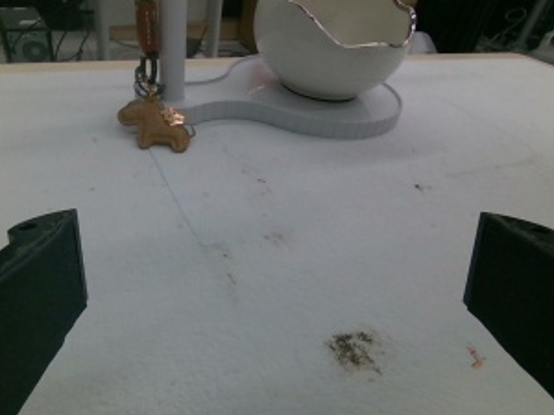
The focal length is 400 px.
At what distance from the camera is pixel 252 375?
159 mm

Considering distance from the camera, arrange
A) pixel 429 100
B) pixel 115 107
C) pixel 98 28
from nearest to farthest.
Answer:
pixel 115 107
pixel 429 100
pixel 98 28

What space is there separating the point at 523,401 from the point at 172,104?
0.901 ft

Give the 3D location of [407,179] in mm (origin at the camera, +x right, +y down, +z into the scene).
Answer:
(94, -20, 303)

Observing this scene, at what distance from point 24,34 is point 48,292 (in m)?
1.657

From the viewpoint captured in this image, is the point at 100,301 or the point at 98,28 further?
the point at 98,28

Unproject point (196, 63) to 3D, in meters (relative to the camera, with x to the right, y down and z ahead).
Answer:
(-0.097, -0.174, 0.474)

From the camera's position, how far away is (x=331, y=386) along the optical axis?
162mm

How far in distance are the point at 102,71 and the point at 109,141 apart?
137 millimetres

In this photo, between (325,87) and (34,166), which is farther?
(325,87)

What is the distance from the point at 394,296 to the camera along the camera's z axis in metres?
0.208

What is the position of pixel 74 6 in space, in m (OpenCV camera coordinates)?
(-1.136, -1.135, 2.129)

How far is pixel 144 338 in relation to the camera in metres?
0.161

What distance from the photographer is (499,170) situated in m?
0.342

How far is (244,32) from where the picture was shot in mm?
2566

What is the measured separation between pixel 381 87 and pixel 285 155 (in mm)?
173

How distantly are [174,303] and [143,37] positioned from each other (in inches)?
7.74

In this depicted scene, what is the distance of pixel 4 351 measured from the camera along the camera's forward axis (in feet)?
0.186

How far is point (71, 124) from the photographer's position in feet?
0.925

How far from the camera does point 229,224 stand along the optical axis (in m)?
0.228

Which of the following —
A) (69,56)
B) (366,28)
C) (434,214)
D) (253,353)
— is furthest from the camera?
(69,56)

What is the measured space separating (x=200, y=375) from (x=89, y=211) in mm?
115
